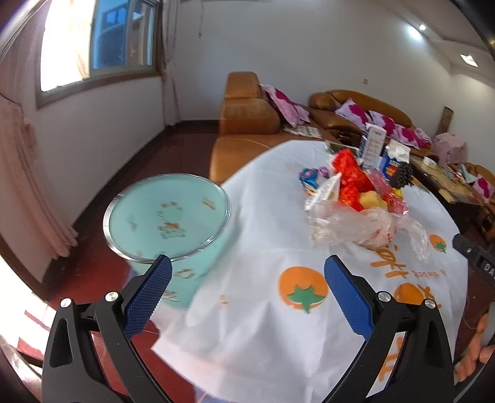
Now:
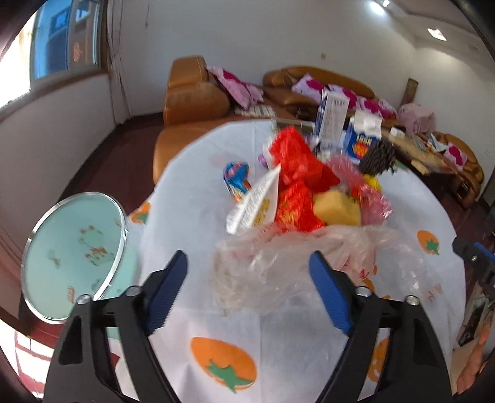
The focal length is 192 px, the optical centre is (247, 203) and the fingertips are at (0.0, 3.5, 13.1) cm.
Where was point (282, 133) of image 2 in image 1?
[341, 152]
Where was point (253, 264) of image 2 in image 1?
[333, 217]
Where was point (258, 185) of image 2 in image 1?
[326, 183]
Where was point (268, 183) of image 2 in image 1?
[333, 182]
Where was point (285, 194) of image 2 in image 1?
[343, 190]
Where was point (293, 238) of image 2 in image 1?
[350, 210]
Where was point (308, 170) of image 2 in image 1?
[357, 177]
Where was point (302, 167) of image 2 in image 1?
[353, 175]
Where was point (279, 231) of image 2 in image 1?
[342, 206]
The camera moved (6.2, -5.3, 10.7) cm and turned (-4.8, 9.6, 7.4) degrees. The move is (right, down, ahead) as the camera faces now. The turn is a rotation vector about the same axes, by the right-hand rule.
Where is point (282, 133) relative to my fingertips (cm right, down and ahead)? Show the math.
Same point in image 1: (341, 152)
Lens distortion: too large to triangulate
Depth ≈ 21.8 cm
Right of the camera ≈ 4.2 cm
Down from the camera ≈ -8.5 cm
From the fingertips = (right, down, depth) - fingertips = (4.2, -8.5, 21.8) - (0.0, 3.5, 13.1) = (4.2, -12.0, 8.7) cm
Between the fingers? no
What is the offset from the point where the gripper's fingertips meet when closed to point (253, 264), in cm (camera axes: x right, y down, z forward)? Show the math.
Same point in image 1: (333, 217)
Lens distortion: small
With the camera's turn undone = (333, 217) rotated by (4.8, -9.6, -7.4) degrees = (297, 192)
Shift in y = 192 - 264 = -72 px
Pixels from centre = 192 - 203 = -11 px
Depth = (focal length × move down - pixels from centre × move ahead) / shift = (192 × (-5.3) - (-11) × 10.7) / (-72) = (-1017.6 - (-117.7)) / (-72) = -899.9 / (-72) = 12.5 cm
Right of the camera = (x - centre x) × depth / focal length = (253 - 247) × 12.5 / 192 = 0.4 cm
Down from the camera = (y - centre y) × depth / focal length = (264 - 203) × 12.5 / 192 = 4.0 cm
From the fingertips = (right, down, depth) - fingertips = (0.4, 4.0, 12.5) - (0.0, 3.5, 13.1) = (0.4, 0.5, -0.6) cm
Between the fingers? yes
